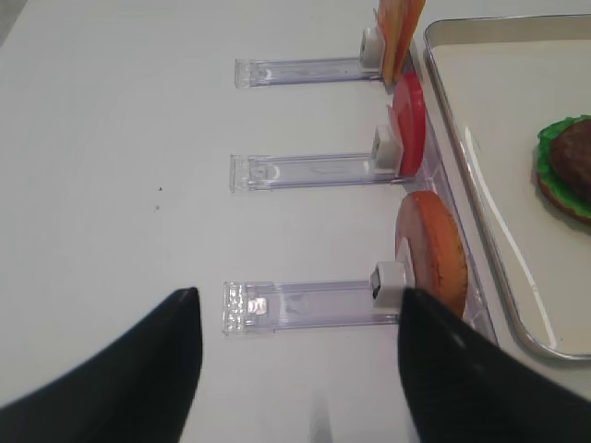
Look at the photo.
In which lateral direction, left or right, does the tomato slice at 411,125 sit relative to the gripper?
right
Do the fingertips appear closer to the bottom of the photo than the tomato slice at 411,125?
yes
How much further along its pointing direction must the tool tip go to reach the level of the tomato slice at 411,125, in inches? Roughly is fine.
9 in
